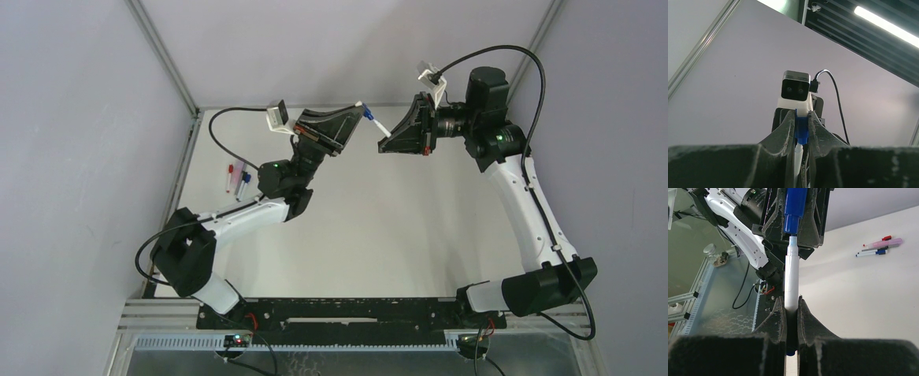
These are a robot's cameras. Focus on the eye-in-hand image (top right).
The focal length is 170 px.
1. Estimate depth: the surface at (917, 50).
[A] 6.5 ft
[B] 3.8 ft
[A] 6.5 ft
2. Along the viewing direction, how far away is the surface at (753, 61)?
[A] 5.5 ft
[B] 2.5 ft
[B] 2.5 ft
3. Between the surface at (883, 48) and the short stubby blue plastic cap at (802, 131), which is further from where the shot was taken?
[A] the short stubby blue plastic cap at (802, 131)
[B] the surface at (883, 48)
[B] the surface at (883, 48)
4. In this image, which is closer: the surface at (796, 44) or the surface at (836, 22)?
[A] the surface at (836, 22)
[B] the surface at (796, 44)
[B] the surface at (796, 44)
